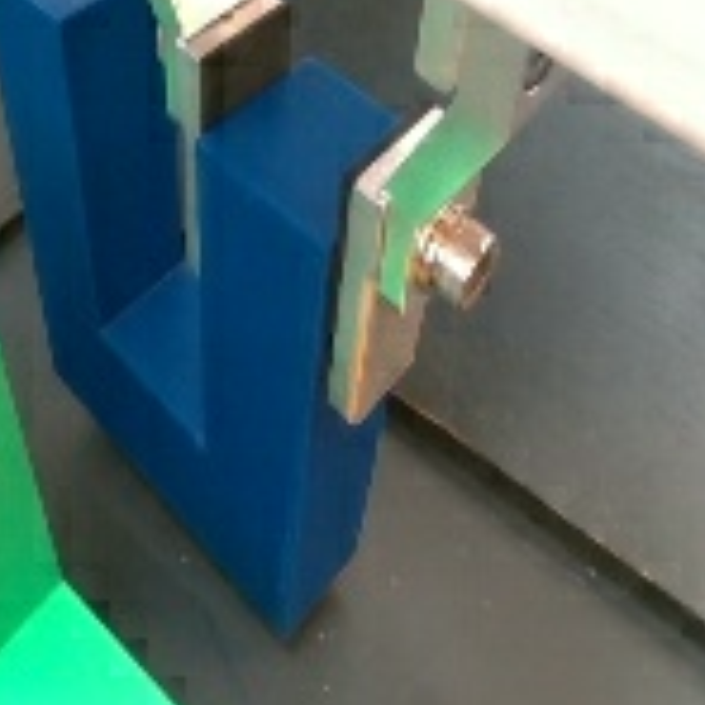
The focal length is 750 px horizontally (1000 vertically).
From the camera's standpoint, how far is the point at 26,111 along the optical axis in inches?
7.03

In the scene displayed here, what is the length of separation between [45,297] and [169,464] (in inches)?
2.18

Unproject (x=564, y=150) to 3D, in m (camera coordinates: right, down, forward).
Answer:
(0.061, -0.044, 0.232)

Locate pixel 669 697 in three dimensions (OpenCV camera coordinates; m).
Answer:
(0.084, 0.070, 0.206)

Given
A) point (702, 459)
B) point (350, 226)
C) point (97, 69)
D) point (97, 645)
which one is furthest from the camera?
point (702, 459)

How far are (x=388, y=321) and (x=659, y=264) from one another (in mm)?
115

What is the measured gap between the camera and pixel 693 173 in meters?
0.22

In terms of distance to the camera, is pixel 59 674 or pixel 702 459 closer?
pixel 59 674

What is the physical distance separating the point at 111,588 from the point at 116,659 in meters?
0.06

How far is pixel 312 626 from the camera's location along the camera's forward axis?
205 mm

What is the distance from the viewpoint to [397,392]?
0.797ft

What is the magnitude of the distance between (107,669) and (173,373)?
0.223 feet

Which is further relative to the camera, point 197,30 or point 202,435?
point 202,435

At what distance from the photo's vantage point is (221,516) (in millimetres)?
187

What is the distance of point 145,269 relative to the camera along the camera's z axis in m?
0.21

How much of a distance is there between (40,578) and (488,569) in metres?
0.13

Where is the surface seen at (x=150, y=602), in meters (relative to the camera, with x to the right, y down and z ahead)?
(-0.057, 0.053, 0.203)

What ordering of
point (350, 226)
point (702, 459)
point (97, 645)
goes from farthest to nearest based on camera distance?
1. point (702, 459)
2. point (97, 645)
3. point (350, 226)

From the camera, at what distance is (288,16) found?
0.15 meters

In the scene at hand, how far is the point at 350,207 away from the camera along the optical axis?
128mm

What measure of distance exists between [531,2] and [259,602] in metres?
0.14

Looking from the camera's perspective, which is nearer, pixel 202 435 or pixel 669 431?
pixel 202 435

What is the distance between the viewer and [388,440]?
0.24 metres
